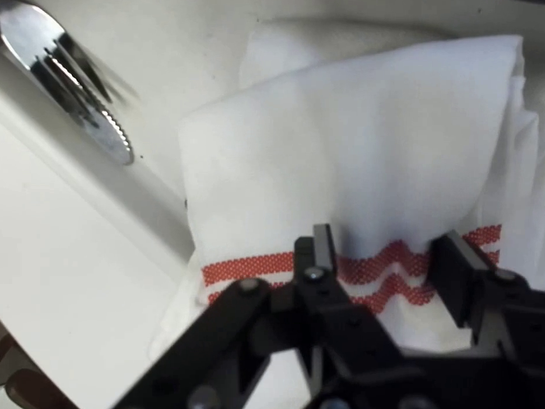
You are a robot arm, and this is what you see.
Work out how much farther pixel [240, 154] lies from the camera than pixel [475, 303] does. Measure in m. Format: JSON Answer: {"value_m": 0.041}
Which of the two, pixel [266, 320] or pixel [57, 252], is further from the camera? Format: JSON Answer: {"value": "pixel [57, 252]"}
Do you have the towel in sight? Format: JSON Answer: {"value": true}
